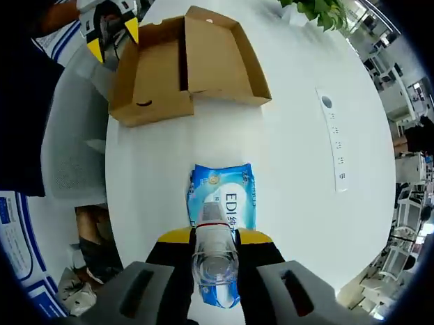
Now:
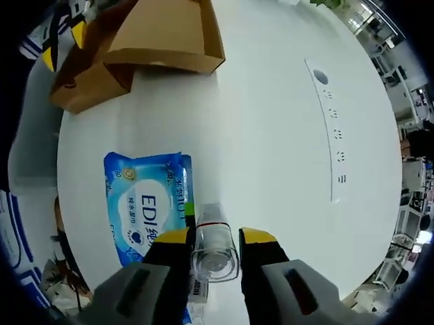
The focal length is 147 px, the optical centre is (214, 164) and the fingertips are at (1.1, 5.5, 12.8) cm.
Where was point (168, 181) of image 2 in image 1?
[243, 183]
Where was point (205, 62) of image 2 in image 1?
[257, 100]
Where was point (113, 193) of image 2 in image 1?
[196, 196]
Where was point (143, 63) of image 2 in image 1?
[218, 97]
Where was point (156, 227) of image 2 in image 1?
[236, 215]
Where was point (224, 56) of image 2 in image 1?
[271, 97]
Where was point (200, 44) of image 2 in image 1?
[246, 80]
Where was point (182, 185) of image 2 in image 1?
[254, 184]
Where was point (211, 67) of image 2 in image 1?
[261, 103]
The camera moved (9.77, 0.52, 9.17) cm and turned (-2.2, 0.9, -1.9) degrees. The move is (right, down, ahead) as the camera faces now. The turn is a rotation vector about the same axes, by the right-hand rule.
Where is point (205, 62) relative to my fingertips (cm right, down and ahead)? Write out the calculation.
In image 1: (257, 100)
Lens distortion: too large to triangulate
Depth ~ 15.9 cm
Right of the camera ~ -1.2 cm
Down from the camera ~ -13.5 cm
From the fingertips = (right, down, depth) - fingertips = (-1.2, -13.5, 15.9) - (1.1, 5.5, 12.8) = (-2.3, -19.0, 3.1) cm
Between the fingers? no
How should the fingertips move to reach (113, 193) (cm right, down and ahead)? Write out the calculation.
In image 1: (196, 196)
Lens distortion: too large to triangulate
Depth ~ 15.4 cm
Right of the camera ~ -13.1 cm
Down from the camera ~ 3.8 cm
From the fingertips = (right, down, depth) - fingertips = (-13.1, 3.8, 15.4) - (1.1, 5.5, 12.8) = (-14.2, -1.7, 2.6) cm
Between the fingers? no
